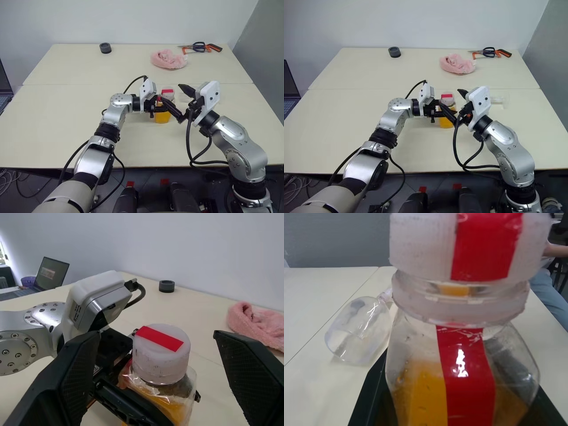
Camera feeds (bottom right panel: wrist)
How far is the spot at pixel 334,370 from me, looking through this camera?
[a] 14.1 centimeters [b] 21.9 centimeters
b
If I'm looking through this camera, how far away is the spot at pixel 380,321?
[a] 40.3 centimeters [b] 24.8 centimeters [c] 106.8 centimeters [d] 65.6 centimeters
b
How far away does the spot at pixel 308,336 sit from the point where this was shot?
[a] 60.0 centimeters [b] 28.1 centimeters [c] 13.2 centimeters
b
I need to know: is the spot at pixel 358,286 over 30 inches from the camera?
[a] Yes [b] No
b
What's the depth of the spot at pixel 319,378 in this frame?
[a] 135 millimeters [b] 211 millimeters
b
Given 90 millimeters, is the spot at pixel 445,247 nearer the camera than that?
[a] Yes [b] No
a
